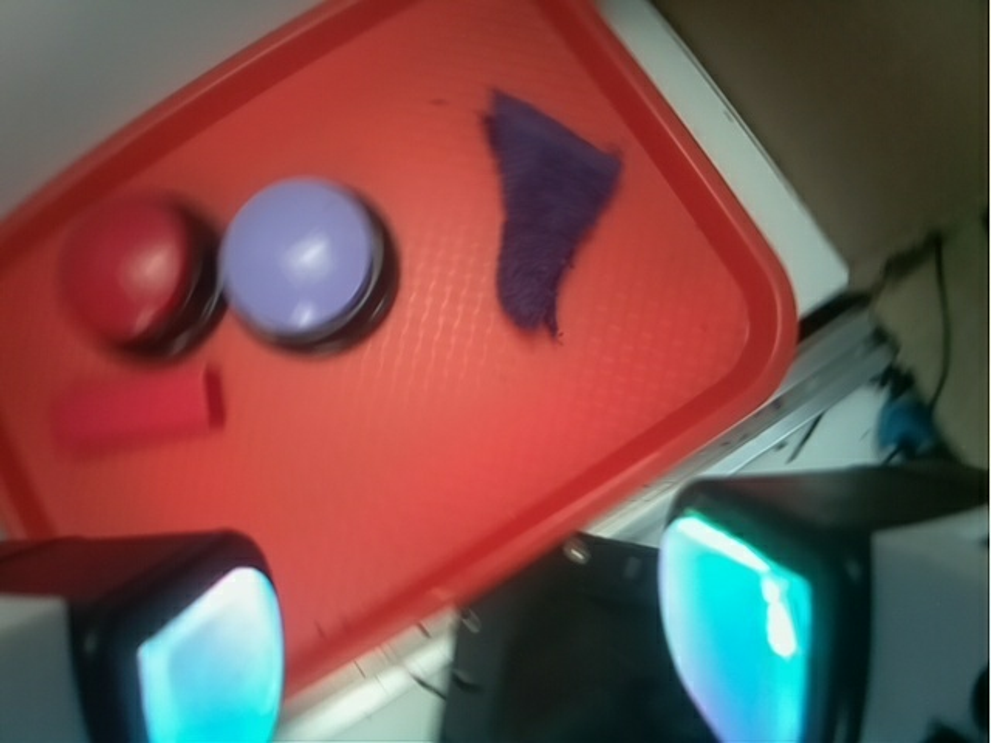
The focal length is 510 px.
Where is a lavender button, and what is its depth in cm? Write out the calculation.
Pixel: (301, 251)
Edge pixels: (270, 333), (327, 182)
Apparent size = √((327 - 270)² + (333 - 182)²) = 161 px
Physical size ≈ 7.5 cm
Distance from the camera = focal length × physical size / apparent size = 510 × 7.5 / 161 = 23.8 cm
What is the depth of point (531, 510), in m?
0.252
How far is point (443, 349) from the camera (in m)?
0.260
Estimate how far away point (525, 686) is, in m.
0.222
